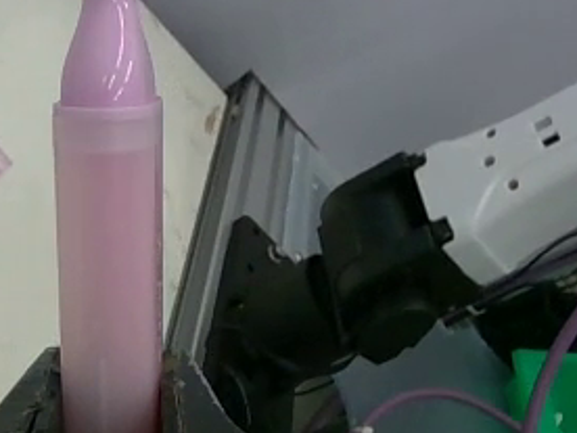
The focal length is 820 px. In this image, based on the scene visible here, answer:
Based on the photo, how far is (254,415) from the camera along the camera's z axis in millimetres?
454

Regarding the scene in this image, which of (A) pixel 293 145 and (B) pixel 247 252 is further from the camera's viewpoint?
(A) pixel 293 145

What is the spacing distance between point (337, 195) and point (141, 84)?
36.0 cm

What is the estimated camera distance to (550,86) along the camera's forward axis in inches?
28.61

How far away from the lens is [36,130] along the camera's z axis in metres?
0.446

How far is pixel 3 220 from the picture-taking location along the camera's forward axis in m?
0.388

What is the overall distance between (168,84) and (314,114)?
18.8cm

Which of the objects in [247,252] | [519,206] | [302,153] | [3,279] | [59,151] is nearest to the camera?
[59,151]

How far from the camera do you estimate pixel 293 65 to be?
73.2 centimetres

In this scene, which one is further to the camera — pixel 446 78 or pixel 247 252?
pixel 446 78

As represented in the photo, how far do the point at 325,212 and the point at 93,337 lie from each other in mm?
360

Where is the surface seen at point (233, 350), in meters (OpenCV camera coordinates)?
(-0.033, 0.078, 0.477)

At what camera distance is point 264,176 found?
0.652 meters

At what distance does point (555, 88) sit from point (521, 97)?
27mm

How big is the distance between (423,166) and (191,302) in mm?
158

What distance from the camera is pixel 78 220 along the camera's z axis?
0.357 feet

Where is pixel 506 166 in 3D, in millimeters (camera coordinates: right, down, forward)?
(103, -24, 409)

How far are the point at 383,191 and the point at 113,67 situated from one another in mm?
350

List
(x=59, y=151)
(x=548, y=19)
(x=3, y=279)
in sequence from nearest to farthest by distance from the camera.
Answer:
1. (x=59, y=151)
2. (x=3, y=279)
3. (x=548, y=19)

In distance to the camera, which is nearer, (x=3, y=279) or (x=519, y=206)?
(x=3, y=279)

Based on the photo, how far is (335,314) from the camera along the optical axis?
1.510 ft

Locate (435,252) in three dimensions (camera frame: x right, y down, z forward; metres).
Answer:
(0.071, 0.018, 0.416)

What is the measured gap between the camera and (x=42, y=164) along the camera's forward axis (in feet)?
1.426
